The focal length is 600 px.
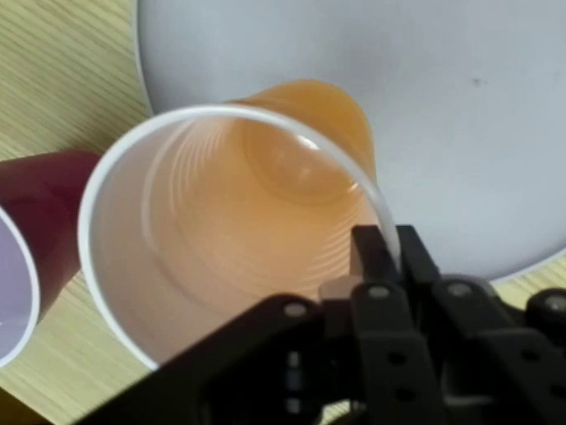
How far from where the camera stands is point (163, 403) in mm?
95

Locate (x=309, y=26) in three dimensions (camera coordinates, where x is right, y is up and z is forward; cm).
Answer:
(1.3, 9.2, 29.7)

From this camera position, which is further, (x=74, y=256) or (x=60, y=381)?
(x=60, y=381)

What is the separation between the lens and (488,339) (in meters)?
0.103

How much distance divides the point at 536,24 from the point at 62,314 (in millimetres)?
316

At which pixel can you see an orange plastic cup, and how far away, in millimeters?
(237,241), 226 millimeters

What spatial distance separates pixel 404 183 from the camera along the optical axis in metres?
0.309

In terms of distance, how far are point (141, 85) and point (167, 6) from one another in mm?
43

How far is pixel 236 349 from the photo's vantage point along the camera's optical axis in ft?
0.354

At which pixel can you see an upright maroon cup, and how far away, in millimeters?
(54, 200), 271 millimeters

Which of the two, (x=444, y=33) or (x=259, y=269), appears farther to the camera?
(x=444, y=33)

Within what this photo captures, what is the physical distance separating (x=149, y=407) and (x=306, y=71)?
0.234 metres

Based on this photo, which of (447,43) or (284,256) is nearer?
(284,256)

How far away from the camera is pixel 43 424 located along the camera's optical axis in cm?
133.8

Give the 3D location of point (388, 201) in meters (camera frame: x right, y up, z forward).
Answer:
(0.055, 0.006, 0.314)

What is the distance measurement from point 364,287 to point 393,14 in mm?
196

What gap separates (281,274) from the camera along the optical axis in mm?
223

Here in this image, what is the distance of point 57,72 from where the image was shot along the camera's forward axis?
13.11 inches

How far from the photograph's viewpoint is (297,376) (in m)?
0.121
